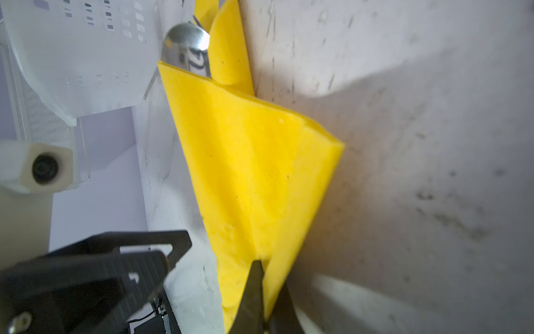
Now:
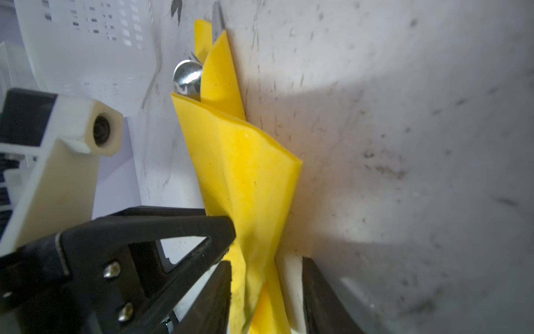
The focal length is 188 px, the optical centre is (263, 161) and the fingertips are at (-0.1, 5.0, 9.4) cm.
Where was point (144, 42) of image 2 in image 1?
[146, 33]
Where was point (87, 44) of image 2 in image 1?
[80, 34]
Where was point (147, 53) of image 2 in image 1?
[149, 45]
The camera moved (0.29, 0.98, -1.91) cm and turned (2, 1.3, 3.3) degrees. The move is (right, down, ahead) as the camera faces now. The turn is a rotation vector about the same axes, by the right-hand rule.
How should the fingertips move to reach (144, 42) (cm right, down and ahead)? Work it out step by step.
Same point in image 1: (146, 33)
Lens distortion: small
Without the rotation = (146, 33) rotated by (-2, -1.3, -3.3) degrees = (136, 48)
Disparity in x = 136 − 144 = -8 px, too small to triangulate
Estimated depth ≈ 22.2 cm
Right of the camera ≈ -14.1 cm
Down from the camera ≈ -13.2 cm
Offset = (right, down, depth) − fingertips = (-14.1, -13.2, 22.2) − (-0.1, 5.0, 9.4) = (-14.0, -18.2, 12.8) cm
Would the fingertips close on that exact spot? no
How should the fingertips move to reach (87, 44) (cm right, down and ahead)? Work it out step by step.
Same point in image 1: (80, 34)
Lens distortion: small
Without the rotation = (80, 34) rotated by (-2, -1.3, -3.3) degrees = (69, 51)
Disparity in x = 69 − 87 = -18 px
Pixels from centre = 69 − 263 = -194 px
Depth = (focal length × move right − pixels from centre × move ahead) / disparity = (188 × 0.29 − (-194) × (-1.91)) / (-18) = (54.52 − 370.54) / (-18) = -316.02 / (-18) = 17.6 cm
Right of the camera ≈ -16.6 cm
Down from the camera ≈ -10.3 cm
Offset = (right, down, depth) − fingertips = (-16.6, -10.3, 17.6) − (-0.1, 5.0, 9.4) = (-16.5, -15.3, 8.2) cm
Would the fingertips close on that exact spot? no
